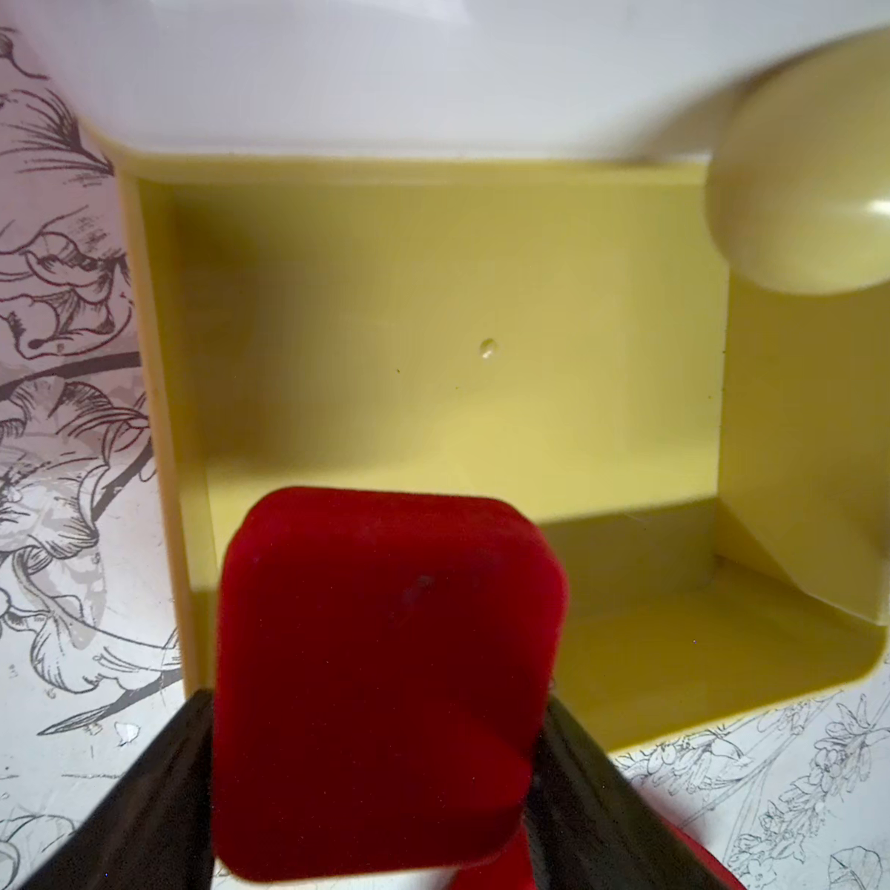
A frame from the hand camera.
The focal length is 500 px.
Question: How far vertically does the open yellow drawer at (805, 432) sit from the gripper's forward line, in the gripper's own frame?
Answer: 1.8 centimetres up.

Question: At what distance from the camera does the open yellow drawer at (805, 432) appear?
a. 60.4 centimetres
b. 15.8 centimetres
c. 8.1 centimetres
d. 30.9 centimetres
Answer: b.

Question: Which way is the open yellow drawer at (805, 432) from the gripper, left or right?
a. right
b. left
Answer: a.

